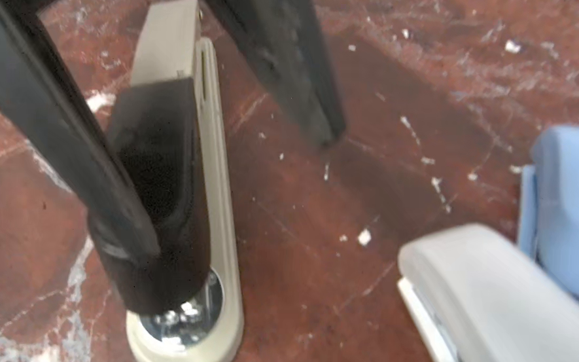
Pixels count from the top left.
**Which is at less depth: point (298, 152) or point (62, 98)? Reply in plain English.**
For point (298, 152) versus point (62, 98), closer to the camera is point (62, 98).

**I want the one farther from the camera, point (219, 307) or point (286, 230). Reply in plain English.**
Comparing point (286, 230) and point (219, 307), the more distant object is point (286, 230).

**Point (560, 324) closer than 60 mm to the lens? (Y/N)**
N

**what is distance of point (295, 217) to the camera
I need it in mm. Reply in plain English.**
Seen from the camera, point (295, 217) lies at a depth of 168 mm.

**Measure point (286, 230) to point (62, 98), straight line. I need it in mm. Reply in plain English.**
The straight-line distance between point (286, 230) and point (62, 98) is 109 mm.

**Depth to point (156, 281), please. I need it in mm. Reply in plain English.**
In this image, the depth of point (156, 281) is roughly 100 mm.

